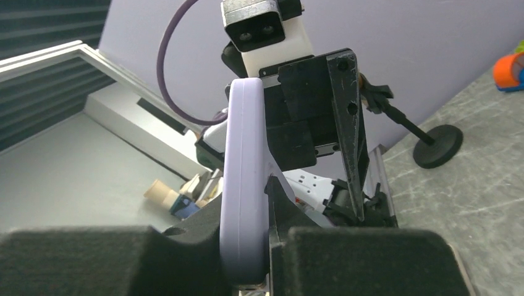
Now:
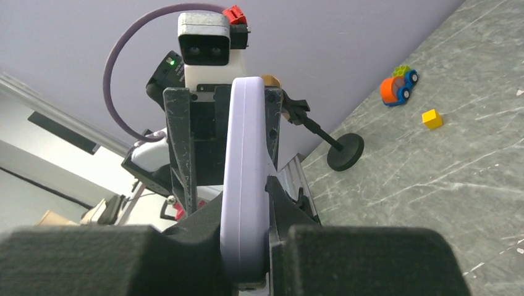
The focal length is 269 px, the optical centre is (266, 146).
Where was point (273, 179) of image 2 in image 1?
on the gripper
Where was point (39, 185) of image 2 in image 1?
[151, 157]
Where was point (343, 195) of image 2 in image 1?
[428, 197]
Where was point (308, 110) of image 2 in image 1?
[390, 96]
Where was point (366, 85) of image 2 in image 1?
[475, 65]
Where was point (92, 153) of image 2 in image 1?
[183, 134]
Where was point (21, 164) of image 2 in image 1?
[139, 139]
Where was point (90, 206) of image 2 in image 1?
[187, 179]
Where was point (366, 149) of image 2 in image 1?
[466, 145]
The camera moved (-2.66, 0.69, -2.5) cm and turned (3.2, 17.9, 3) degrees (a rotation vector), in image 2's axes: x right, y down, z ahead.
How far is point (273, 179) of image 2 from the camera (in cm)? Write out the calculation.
Same point in image 1: it moves with the camera, so can't triangulate
Estimated depth ≈ 13.4 cm
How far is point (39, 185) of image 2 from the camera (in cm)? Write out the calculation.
Same point in image 1: (151, 157)
Lens distortion: small
With the camera's turn undone = (151, 157) rotated by (-3.2, -17.9, -3) degrees = (32, 186)
Parallax in x = 32 - 39 = -7 px, too small to triangulate
Estimated depth ≈ 282.5 cm
